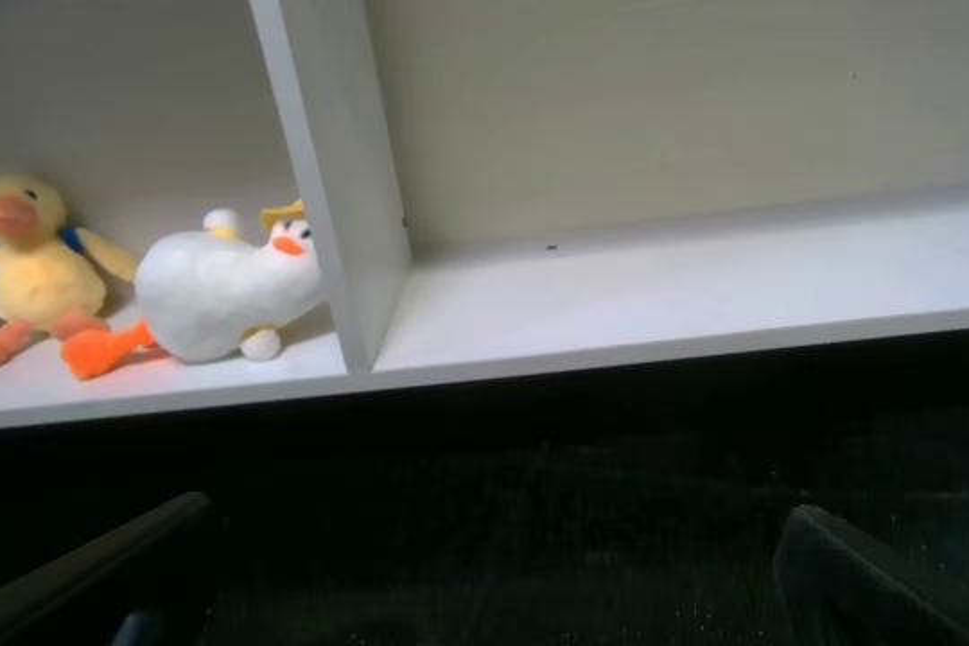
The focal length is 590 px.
Compared with the jaws, the yellow duck near (38, 270) is off to the left.
Measured sideways from the fingers, the position of the white duck near (225, 289) is 0.159 meters to the left.
